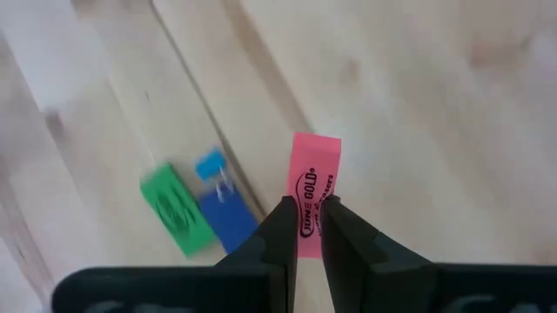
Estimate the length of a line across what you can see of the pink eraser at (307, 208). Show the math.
Actual size ≈ 4.6 cm
Edges: (301, 258), (318, 134)
Size in the image = √((318 − 301)² + (258 − 134)²) = 125 px
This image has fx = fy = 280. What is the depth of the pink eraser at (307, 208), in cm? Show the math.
Distance = focal length × actual size / size in the image = 280 × 4.6 / 125 = 10.3 cm
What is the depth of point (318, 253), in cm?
10.5
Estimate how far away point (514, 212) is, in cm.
14.0
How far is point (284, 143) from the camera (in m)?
0.151
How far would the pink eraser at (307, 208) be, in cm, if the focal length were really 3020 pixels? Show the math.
Distance = focal length × actual size / size in the image = 3020 × 4.6 / 125 = 111.1 cm
